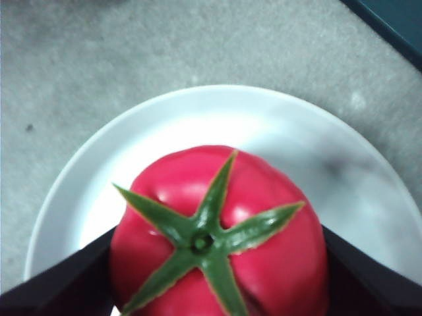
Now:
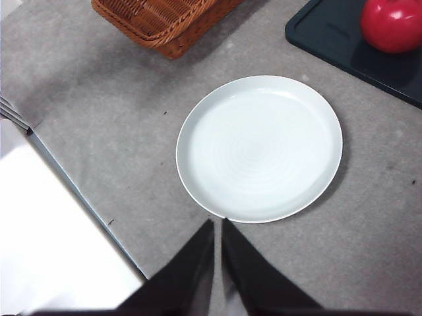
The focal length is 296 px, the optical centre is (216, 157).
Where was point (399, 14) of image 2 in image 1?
out of view
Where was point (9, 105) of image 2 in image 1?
out of view
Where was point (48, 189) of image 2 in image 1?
out of view
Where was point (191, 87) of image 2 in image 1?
[93, 74]
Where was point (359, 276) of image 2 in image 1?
out of view
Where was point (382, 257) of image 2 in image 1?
out of view
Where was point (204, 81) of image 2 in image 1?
[122, 62]
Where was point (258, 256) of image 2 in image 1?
on the gripper
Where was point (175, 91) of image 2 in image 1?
[55, 75]
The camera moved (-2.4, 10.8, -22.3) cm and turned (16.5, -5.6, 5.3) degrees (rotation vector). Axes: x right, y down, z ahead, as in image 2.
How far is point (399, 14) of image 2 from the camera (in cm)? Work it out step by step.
In image 1: out of view, so can't triangulate
Estimated depth ≈ 30.4 cm
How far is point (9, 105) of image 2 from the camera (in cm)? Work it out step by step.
In image 1: out of view, so can't triangulate
Estimated depth ≈ 50.6 cm
